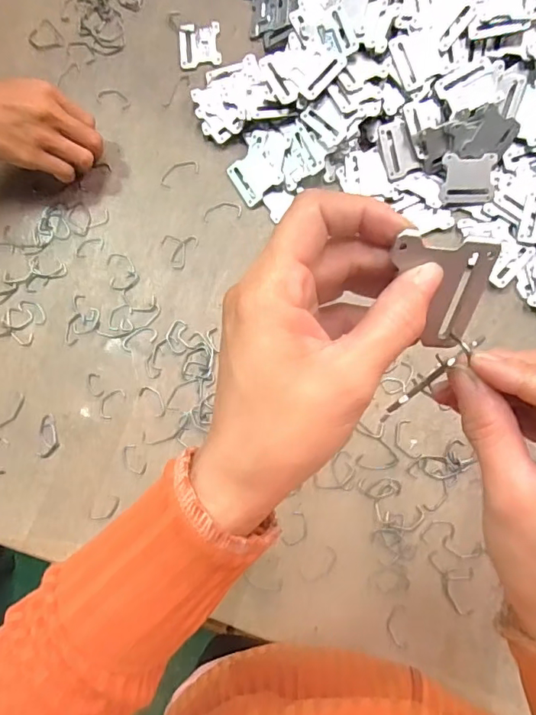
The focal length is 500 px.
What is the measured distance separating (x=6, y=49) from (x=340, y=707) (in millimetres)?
685

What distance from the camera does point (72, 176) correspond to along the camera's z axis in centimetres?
49.7

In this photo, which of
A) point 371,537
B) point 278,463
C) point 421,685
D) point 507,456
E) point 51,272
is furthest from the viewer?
point 51,272

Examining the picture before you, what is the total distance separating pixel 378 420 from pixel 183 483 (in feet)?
0.988

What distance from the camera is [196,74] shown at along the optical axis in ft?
1.756

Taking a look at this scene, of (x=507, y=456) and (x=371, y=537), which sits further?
(x=371, y=537)

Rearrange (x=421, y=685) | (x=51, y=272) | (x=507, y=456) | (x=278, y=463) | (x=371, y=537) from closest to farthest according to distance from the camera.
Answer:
(x=278, y=463), (x=507, y=456), (x=421, y=685), (x=371, y=537), (x=51, y=272)

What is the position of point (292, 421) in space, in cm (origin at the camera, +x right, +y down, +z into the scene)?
(0.8, 2.2, 17.5)

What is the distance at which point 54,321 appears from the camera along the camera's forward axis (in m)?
0.501

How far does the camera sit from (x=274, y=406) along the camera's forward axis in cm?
17.5

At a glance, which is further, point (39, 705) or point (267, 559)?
point (267, 559)

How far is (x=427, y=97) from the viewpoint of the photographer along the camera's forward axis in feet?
1.562

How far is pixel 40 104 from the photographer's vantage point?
0.453 meters

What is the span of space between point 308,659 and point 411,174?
435 millimetres

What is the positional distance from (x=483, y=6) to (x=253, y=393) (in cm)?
48.6

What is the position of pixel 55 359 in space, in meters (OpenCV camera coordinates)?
(-0.210, 0.002, 0.495)

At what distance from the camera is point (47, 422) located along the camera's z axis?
19.01 inches

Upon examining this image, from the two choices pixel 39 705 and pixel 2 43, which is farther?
pixel 2 43

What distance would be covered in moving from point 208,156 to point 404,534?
415 mm

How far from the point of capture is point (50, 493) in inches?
18.56

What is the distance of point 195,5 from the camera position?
55.0cm

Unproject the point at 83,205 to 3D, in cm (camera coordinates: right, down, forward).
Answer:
(-19.1, -15.8, 52.0)

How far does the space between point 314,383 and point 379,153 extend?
1.268 ft
